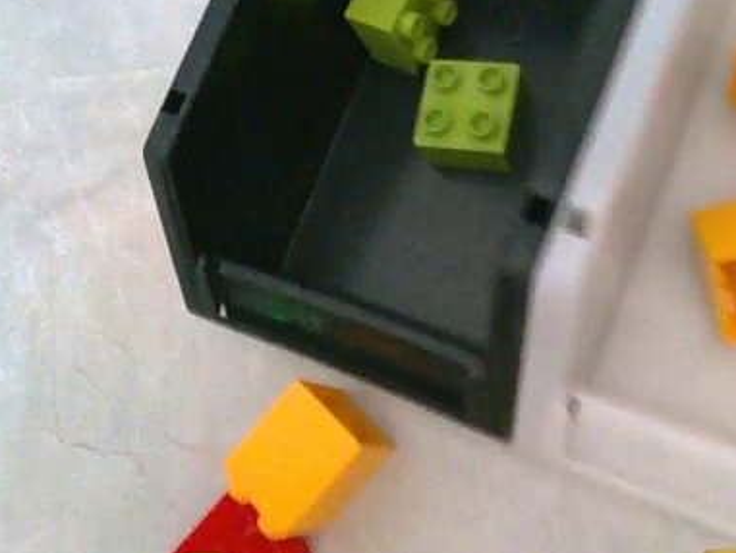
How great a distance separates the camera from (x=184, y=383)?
0.30 meters

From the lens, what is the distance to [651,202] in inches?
9.09

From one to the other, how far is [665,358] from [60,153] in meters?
0.27

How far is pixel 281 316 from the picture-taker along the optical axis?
0.808 feet

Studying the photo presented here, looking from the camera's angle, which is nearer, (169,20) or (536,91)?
(536,91)

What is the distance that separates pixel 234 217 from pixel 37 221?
0.422 feet

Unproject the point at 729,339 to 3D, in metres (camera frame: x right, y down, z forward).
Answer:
(0.108, 0.019, 0.216)

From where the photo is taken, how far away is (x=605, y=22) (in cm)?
18.4

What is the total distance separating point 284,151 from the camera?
27.0cm

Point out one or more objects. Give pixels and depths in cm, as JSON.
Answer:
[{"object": "black bin", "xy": [226, 130], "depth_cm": 24.2}, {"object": "white bin", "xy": [651, 89], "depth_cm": 17.7}]

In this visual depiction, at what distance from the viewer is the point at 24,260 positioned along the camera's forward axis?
340mm

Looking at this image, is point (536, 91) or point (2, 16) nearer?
point (536, 91)

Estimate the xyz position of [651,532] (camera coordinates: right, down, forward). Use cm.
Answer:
(8.8, 7.9, 22.3)

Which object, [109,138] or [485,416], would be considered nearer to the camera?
[485,416]

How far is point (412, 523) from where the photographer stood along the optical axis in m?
0.25

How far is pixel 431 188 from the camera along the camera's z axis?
0.27 m

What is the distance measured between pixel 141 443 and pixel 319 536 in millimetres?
82

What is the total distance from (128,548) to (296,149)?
16.0 centimetres
